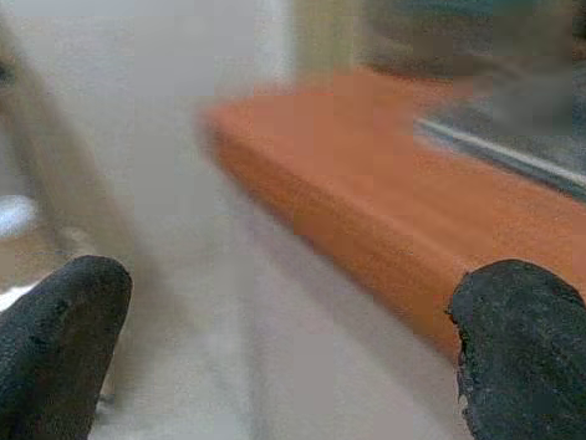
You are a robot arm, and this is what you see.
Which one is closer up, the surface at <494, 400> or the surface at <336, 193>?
surface at <494, 400>
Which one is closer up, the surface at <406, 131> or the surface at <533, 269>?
surface at <533, 269>
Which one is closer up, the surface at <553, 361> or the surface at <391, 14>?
surface at <553, 361>
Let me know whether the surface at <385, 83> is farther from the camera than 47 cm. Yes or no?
no
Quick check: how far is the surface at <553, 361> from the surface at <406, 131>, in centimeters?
18.4
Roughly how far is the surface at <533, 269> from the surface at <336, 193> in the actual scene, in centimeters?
11.7
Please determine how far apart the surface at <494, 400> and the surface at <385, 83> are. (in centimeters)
24.7
